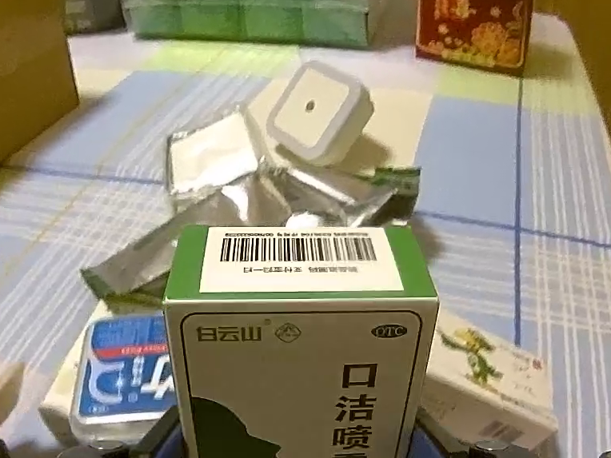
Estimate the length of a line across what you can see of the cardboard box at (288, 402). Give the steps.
Physical size ≈ 4.5 cm
Edges: (179, 402), (417, 403)
Size in pixels = √((417 - 179)² + (403 - 402)²) = 238 px
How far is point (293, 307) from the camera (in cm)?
9.6
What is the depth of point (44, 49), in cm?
44.5
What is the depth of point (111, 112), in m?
0.50
